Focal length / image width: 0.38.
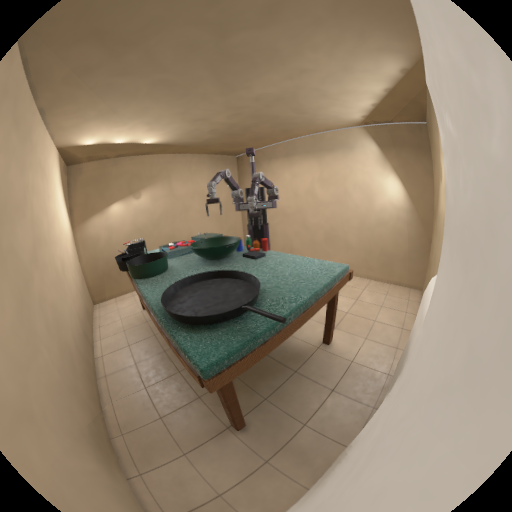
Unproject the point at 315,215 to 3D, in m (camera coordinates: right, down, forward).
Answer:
(0.947, -0.645, 2.942)

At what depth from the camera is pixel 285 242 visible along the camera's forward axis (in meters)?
3.541

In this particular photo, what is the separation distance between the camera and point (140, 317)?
6.646 feet

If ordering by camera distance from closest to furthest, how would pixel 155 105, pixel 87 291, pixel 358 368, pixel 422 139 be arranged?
pixel 358 368, pixel 155 105, pixel 422 139, pixel 87 291

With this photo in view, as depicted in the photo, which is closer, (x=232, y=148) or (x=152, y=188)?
(x=152, y=188)

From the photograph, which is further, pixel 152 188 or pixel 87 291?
pixel 152 188

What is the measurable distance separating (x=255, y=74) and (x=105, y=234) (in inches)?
111.87

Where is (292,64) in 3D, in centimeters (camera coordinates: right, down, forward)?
(26.8, -140.6, 90.7)

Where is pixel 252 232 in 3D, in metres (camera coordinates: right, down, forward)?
(-0.041, -0.276, 2.265)

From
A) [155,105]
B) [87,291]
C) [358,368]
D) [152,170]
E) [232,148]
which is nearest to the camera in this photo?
[358,368]

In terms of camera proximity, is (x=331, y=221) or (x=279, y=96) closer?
(x=279, y=96)

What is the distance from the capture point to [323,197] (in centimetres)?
275.1

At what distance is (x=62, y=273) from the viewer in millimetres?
1166

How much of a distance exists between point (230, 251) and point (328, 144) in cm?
223.0

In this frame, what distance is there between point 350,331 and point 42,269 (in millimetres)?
2547

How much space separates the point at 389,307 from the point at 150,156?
158.54 inches

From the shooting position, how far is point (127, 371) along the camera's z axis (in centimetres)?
118.7

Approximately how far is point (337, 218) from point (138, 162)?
3.254 meters

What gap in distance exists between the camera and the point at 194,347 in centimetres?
61.2

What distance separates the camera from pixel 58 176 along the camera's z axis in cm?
126.2

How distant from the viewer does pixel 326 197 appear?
2.714 meters

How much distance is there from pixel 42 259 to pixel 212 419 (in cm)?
157.8

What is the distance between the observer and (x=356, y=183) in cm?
231.0
